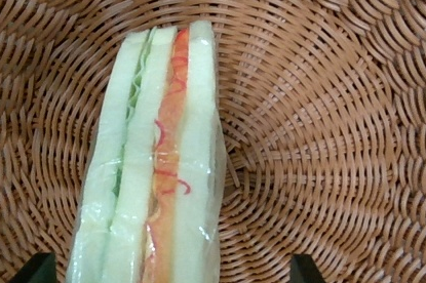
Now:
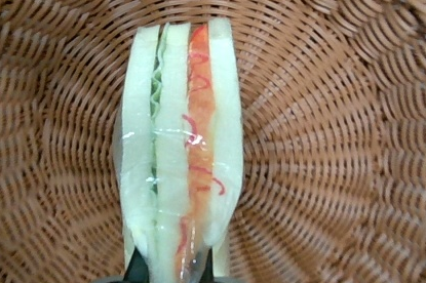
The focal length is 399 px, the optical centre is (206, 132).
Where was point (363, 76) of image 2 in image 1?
[377, 78]
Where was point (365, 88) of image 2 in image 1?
[379, 91]
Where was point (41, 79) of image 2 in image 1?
[29, 86]
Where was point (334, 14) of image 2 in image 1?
[344, 11]
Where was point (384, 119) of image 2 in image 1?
[400, 124]
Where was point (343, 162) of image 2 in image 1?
[355, 172]
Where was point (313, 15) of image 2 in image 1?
[321, 13]
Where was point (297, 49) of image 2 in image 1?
[304, 50]
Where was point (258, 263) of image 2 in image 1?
[264, 279]
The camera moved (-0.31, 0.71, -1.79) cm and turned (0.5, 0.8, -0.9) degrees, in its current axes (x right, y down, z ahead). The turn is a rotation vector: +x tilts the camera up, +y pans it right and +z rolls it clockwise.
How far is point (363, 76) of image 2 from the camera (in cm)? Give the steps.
In image 1: (377, 78)
Lens distortion: small
Corrected for the turn = (377, 78) rotated by (-0.5, -0.8, 0.9) degrees = (371, 84)
Parallax in x = 371 - 363 = 8 px, too small to triangulate
Depth ~ 23.5 cm
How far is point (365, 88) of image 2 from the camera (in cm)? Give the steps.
In image 1: (379, 91)
Lens distortion: small
Corrected for the turn = (379, 91) rotated by (-0.5, -0.8, 0.9) degrees = (373, 97)
Parallax in y = 97 - 88 = 9 px, too small to triangulate
Depth ~ 23.4 cm
